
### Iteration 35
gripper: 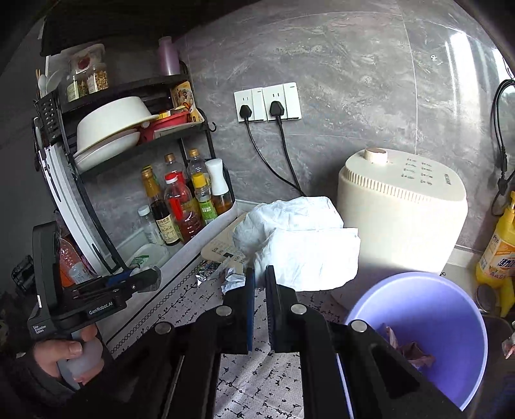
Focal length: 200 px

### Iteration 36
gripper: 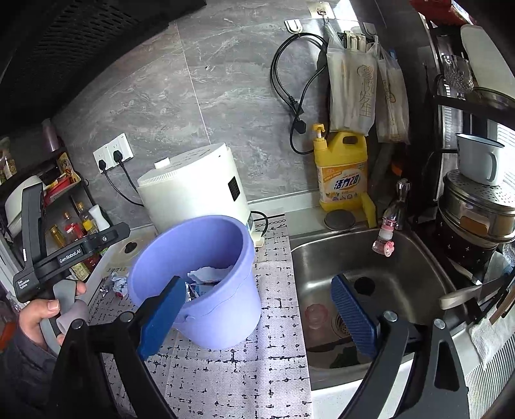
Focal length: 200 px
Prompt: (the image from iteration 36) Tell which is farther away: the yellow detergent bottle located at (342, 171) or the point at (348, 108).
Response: The yellow detergent bottle located at (342, 171), it's more distant.

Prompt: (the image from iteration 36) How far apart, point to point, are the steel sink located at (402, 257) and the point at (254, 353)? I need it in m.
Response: It's about 0.405 m.

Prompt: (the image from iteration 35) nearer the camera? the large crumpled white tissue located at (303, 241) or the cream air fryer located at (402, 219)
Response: The large crumpled white tissue.

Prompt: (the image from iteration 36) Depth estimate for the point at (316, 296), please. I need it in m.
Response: About 0.485 m.

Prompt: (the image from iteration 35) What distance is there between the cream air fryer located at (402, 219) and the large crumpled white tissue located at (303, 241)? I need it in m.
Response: Somewhere around 0.143 m.

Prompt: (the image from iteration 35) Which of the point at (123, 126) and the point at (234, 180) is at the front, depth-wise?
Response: Looks like the point at (123, 126).

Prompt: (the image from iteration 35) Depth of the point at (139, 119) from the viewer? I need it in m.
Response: 0.308 m.

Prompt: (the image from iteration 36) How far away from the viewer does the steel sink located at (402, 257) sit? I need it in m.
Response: The steel sink located at (402, 257) sits about 0.389 m away.

